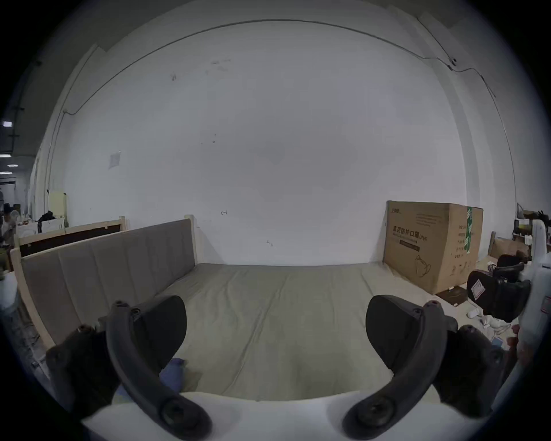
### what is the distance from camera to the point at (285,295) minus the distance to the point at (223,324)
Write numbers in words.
Twenty-four centimetres.

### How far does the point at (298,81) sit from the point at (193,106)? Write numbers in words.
Ninety-one centimetres.

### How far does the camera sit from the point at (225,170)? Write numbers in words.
One hundred twelve centimetres.

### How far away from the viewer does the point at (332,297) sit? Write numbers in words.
Seventy-one centimetres.

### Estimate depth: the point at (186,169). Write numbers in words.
One hundred thirteen centimetres.

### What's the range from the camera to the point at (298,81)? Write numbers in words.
One hundred one centimetres.

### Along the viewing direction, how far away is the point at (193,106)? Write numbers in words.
One hundred six centimetres.

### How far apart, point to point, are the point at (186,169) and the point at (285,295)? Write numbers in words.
One hundred fifteen centimetres.

